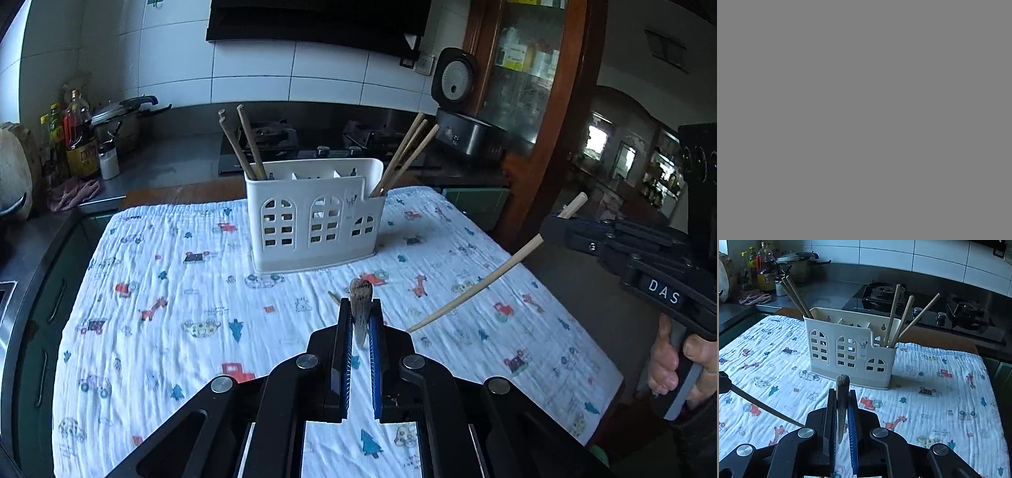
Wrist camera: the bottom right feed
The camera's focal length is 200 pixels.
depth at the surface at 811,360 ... 44 centimetres.
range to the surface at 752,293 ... 84 centimetres.
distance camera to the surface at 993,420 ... 37 centimetres.
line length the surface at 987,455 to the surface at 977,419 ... 10 centimetres.
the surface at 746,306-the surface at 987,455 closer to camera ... The surface at 987,455.
